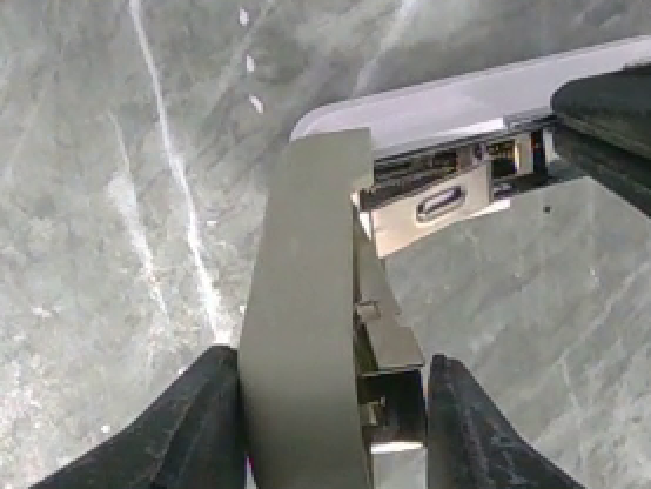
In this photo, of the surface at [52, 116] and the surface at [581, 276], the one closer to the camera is the surface at [52, 116].
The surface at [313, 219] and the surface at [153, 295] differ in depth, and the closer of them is the surface at [313, 219].
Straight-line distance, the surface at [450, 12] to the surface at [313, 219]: 3.5in.
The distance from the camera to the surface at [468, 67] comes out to 9.6in.
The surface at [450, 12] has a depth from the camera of 9.4in.
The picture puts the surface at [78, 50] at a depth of 8.6in.
